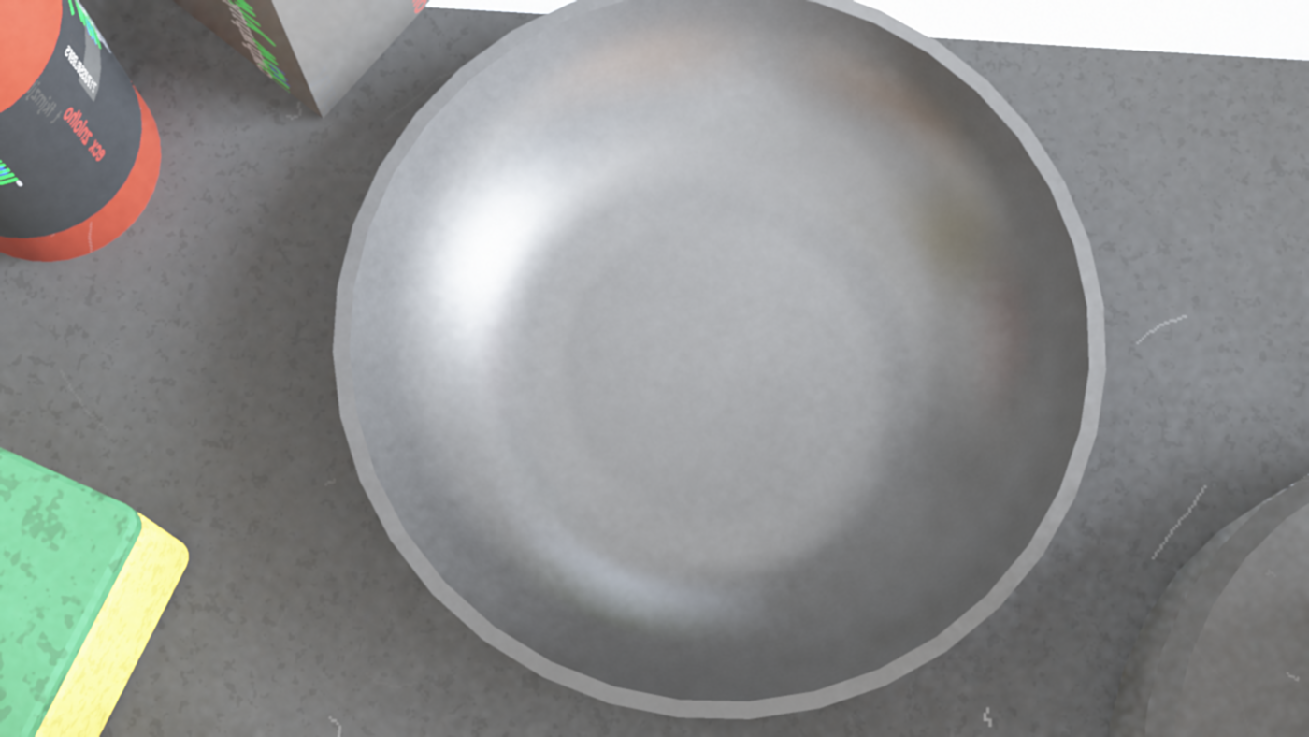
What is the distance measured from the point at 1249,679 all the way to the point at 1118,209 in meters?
0.104

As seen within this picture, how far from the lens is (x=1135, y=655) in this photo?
0.354 meters

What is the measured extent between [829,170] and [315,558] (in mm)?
127

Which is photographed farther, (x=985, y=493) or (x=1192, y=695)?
(x=985, y=493)

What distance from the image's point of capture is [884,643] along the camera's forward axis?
1.118 feet

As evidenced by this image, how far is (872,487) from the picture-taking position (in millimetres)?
367

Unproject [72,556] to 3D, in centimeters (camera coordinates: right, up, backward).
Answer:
(-10.0, -3.2, -32.6)

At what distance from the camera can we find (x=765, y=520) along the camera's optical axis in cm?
36.6

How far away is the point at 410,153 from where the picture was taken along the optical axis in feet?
1.173

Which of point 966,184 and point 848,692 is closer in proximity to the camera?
point 848,692

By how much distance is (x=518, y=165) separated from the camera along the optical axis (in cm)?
37.4

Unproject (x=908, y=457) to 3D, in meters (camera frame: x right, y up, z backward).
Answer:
(0.049, -0.017, -0.367)

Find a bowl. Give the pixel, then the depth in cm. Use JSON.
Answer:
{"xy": [719, 351], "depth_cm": 37.4}

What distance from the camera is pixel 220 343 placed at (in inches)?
14.90

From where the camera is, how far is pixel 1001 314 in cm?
36.6

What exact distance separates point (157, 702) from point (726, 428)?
4.73 inches

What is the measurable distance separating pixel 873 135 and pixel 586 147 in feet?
0.186
